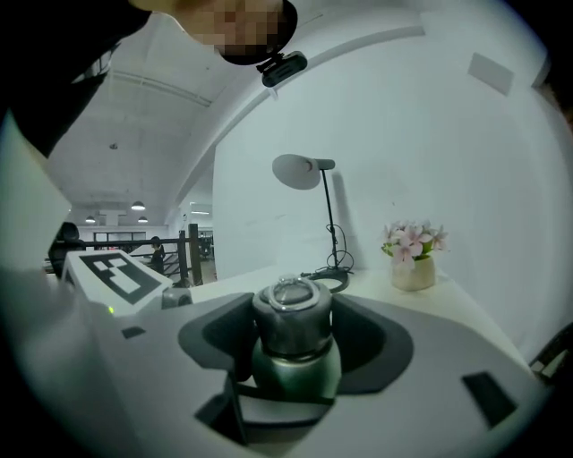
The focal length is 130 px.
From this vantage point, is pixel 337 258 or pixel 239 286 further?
pixel 337 258

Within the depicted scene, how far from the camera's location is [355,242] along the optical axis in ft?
1.69

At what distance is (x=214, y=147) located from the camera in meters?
1.46

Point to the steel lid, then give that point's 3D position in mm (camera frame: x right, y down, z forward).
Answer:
[290, 308], at (1, 53, 82)

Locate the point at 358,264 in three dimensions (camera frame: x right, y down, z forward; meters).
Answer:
(0.279, 0.149, 0.505)

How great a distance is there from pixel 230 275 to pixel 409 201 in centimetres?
133.8

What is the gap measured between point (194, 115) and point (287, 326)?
145.29 inches

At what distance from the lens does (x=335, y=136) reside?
1.829 ft

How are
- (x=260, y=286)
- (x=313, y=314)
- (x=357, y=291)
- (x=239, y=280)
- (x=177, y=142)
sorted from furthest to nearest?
(x=177, y=142) > (x=239, y=280) > (x=260, y=286) > (x=357, y=291) > (x=313, y=314)

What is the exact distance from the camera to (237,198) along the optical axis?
105.3cm

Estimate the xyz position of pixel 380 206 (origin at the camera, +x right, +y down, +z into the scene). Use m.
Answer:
(0.346, -0.082, 0.454)

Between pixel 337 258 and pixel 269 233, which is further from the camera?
pixel 269 233

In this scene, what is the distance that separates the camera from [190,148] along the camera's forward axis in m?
2.25

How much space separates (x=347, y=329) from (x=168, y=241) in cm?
266.5

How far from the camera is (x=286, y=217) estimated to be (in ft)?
2.40

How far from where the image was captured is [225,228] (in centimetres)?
119.1

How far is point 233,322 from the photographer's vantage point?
75 millimetres

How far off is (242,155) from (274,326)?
124.6cm
